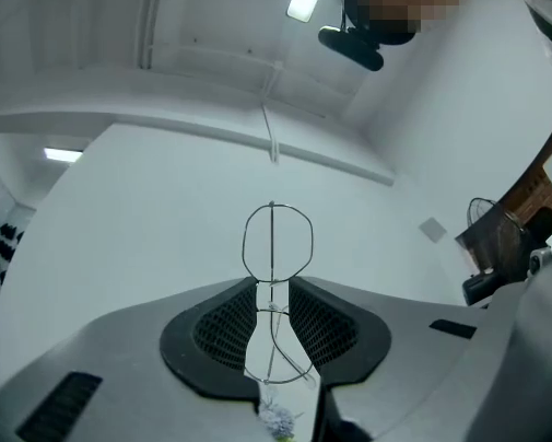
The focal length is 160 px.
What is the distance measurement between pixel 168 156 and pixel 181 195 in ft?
0.817

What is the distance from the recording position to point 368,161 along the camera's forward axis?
1.330m

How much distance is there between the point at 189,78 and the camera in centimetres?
118.3

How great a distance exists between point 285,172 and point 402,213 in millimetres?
1012

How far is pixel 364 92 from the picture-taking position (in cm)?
142.4

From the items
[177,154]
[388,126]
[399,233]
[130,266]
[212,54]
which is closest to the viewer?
[130,266]

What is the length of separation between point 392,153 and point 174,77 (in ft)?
7.977

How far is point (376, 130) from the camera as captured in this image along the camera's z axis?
164.6cm

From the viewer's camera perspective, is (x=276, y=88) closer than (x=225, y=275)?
No

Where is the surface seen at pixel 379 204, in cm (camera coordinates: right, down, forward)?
(74.1, -10.4, 107.4)

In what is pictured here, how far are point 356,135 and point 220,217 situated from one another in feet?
6.386

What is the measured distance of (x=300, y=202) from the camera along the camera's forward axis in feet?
2.531

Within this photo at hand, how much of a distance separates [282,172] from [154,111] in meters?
0.861

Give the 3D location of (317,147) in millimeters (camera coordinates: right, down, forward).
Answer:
(305, -526, 1097)

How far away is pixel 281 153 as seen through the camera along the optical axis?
977mm

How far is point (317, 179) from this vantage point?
0.945 m

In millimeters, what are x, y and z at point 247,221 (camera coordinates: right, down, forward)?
(-103, 3, 597)

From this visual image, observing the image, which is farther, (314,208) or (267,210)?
(314,208)

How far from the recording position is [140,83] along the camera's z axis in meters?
0.862

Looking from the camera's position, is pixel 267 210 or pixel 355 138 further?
pixel 355 138

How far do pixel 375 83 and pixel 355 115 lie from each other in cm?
44.7

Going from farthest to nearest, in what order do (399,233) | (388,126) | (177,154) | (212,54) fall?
(388,126) → (212,54) → (399,233) → (177,154)

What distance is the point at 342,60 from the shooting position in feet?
3.893
